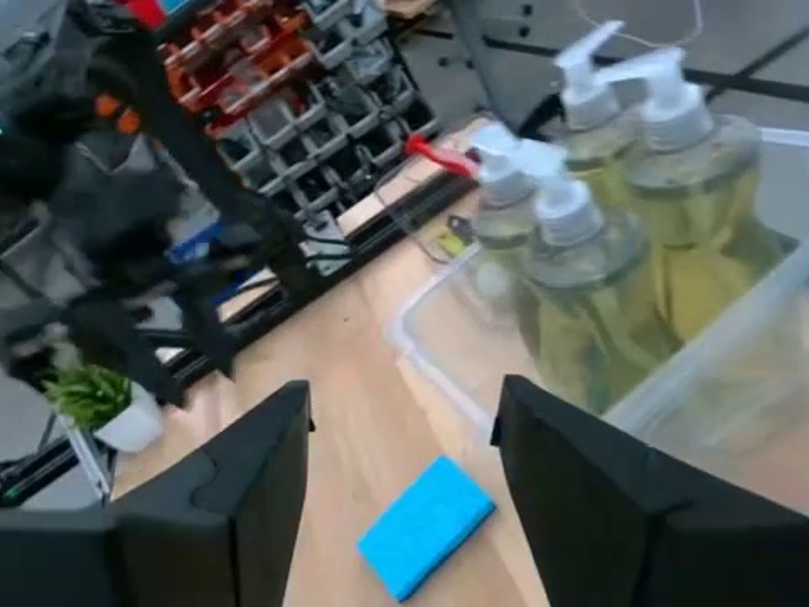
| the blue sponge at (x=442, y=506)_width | 6.1cm. |
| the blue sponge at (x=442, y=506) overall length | 10.0cm. |
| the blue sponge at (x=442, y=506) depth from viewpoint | 42.5cm. |
